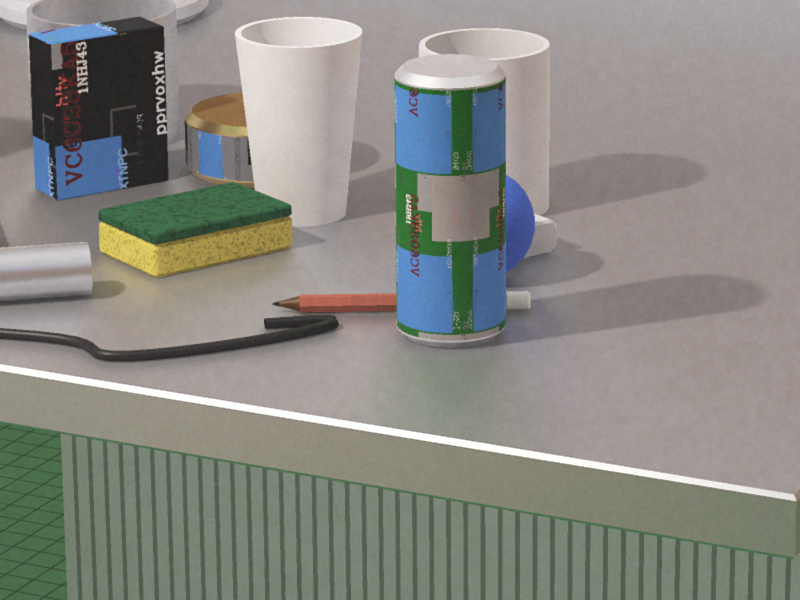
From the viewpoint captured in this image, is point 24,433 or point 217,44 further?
point 24,433

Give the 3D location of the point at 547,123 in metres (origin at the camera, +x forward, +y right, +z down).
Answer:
(1.922, 0.079, -0.095)

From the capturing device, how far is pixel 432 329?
171.6cm

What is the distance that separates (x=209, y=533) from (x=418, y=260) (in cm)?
148.2

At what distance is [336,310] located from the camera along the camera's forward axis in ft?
5.816

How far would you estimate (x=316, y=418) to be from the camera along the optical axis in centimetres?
163.2

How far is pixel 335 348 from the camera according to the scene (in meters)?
1.722

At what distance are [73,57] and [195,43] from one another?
0.356 m

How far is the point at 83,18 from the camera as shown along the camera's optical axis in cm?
210.7

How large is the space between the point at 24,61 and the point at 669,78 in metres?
0.406

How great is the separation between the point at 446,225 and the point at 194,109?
1.138 feet

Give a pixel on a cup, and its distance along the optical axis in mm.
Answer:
(301, 111), 1886 mm

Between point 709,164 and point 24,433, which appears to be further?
point 24,433

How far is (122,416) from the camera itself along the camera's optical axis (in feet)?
5.507

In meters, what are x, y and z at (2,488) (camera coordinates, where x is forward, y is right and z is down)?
(3.765, -0.418, 0.198)

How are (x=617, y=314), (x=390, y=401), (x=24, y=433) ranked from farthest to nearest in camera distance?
(x=24, y=433), (x=617, y=314), (x=390, y=401)

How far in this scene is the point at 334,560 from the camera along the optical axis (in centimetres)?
311.1

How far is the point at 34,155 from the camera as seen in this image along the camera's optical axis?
1977mm
